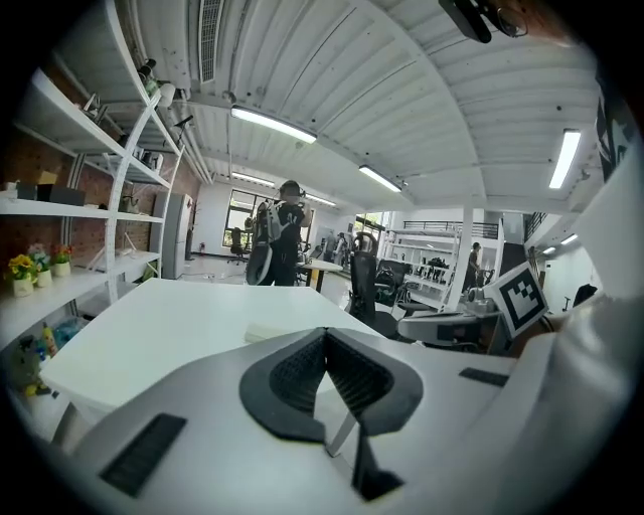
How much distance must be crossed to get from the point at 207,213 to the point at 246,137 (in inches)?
125.54

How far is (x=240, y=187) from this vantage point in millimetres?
4696

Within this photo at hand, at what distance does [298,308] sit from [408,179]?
11.732ft

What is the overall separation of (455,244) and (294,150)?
393.4 centimetres

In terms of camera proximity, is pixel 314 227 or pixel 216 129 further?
pixel 314 227

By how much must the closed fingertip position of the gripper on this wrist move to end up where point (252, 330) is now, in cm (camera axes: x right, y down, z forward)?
(-19.4, 14.4, 24.3)

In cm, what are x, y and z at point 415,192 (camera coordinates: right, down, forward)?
(246.7, -168.9, 353.5)

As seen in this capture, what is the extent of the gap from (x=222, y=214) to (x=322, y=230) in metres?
3.499

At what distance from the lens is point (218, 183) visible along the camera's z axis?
432.8cm

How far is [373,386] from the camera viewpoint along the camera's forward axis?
0.065 m

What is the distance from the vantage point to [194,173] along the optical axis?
3259 mm

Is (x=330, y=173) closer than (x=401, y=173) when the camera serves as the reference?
No

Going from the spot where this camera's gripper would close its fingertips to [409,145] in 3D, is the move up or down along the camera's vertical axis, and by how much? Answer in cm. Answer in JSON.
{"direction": "up", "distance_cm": 186.1}

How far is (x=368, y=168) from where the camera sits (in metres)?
2.416

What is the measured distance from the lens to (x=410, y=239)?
402.8 cm

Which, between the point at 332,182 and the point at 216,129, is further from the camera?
the point at 332,182

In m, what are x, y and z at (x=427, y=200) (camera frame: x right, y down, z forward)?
(2.940, -1.551, 3.659)

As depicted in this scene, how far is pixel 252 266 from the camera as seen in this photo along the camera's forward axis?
154.2cm

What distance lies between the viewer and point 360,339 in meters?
0.088

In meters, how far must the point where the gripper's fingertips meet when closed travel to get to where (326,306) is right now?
0.547

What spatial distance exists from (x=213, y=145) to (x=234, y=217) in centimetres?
259.1

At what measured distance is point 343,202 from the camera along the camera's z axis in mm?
4757

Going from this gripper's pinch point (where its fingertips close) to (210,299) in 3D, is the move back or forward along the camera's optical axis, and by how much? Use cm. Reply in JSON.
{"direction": "forward", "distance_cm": 35.5}

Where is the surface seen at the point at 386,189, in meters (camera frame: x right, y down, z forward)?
(1.721, -1.780, 3.726)

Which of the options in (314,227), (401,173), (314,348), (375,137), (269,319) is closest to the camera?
(314,348)

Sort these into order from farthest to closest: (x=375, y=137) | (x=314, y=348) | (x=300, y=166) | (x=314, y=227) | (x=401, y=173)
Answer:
(x=314, y=227)
(x=300, y=166)
(x=401, y=173)
(x=375, y=137)
(x=314, y=348)

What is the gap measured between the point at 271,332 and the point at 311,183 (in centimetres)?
441.3
